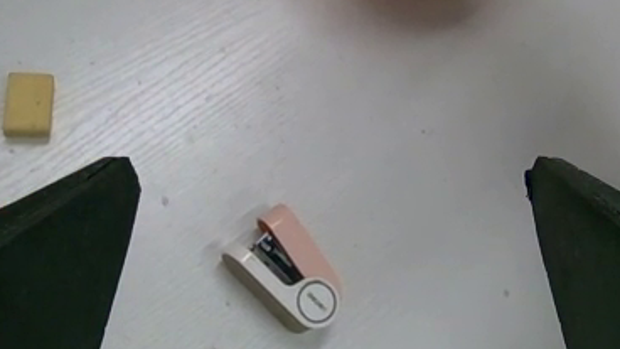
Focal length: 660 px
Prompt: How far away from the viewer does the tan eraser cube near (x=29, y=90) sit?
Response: 344 mm

